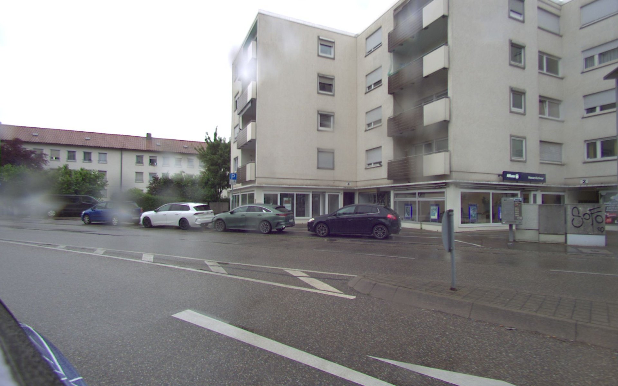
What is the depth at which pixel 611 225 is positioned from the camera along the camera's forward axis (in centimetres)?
1134

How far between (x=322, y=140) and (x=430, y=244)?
14029 millimetres

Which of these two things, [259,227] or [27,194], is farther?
[27,194]

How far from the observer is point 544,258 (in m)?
12.1

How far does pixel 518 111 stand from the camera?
18.9m

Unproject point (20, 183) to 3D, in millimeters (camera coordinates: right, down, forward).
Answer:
(-26016, -718, 29465)

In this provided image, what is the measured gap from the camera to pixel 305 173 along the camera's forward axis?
76.1ft

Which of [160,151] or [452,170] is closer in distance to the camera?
[452,170]

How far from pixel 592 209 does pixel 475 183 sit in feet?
18.6

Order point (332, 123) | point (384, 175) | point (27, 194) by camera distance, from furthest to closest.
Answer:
point (27, 194)
point (332, 123)
point (384, 175)

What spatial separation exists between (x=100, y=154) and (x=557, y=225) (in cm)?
5428

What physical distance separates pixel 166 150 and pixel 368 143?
39.1m

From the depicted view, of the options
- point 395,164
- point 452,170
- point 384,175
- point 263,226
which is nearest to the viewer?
point 263,226

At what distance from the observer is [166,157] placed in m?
52.1

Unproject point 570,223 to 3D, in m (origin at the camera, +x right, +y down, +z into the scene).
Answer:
(9.84, 1.14, 11.85)

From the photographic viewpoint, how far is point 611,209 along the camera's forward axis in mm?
11479

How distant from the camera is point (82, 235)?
12.7 meters

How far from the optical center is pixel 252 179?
75.1 ft

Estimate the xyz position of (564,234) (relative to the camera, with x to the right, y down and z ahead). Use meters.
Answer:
(9.66, 1.56, 11.94)

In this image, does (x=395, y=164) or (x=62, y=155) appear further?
(x=62, y=155)

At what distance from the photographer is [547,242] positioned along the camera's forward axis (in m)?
12.2

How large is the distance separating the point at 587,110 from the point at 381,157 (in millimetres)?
12571

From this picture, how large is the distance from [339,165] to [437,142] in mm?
7281
